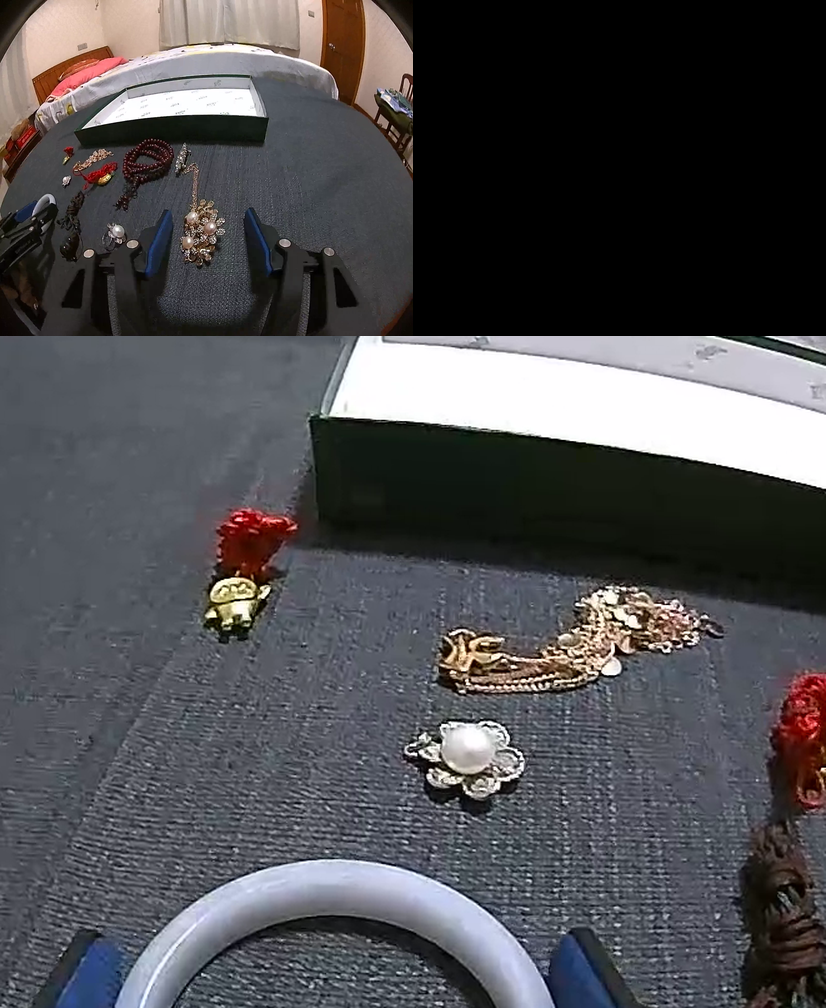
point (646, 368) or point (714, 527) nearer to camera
Point (714, 527)
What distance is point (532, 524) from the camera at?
8.6 inches
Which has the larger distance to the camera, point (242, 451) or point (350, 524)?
Point (242, 451)
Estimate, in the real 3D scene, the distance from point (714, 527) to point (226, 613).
5.5 inches
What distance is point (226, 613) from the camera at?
7.3 inches
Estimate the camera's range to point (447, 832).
5.7 inches
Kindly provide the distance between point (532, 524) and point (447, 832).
4.3 inches
